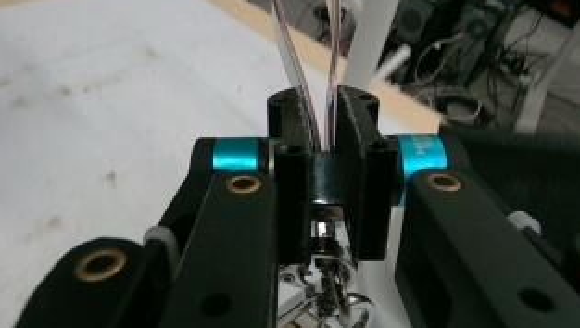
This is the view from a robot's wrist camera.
The distance from point (117, 80) to the pale ribbon strap at (302, 4) is 1.638 metres.
The pale ribbon strap at (302, 4) sits 1.863 metres from the camera.
From the look of it, point (460, 319) is 0.059 metres from the camera.
The estimated depth of point (102, 106) from the camera is 0.358 metres.
